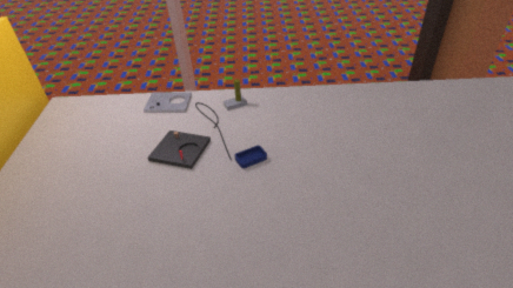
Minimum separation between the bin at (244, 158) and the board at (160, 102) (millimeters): 254
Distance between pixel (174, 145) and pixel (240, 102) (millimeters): 242
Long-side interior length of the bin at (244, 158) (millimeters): 63
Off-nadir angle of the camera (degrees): 52
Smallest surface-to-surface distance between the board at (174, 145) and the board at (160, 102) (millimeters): 99
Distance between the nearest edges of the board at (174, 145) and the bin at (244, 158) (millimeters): 86
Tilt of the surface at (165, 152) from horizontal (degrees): 0
